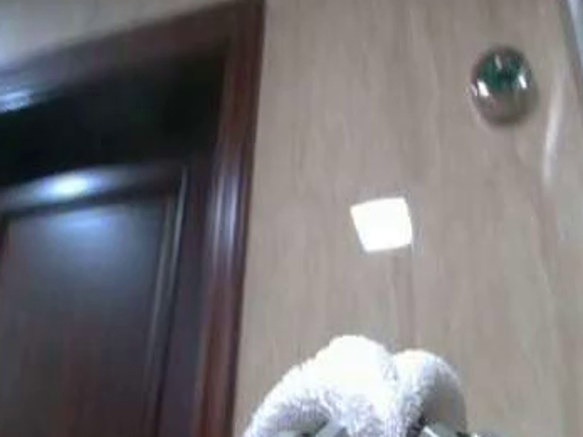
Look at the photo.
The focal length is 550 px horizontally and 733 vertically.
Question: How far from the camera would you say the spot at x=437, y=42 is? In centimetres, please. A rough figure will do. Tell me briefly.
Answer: I'd estimate 89 cm.

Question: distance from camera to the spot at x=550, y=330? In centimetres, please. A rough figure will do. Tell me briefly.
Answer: Somewhere near 66 cm.

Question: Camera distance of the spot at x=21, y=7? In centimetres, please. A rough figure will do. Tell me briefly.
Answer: 131 cm or so.

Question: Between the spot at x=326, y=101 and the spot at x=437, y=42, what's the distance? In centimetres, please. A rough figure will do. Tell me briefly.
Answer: 20 cm or so.

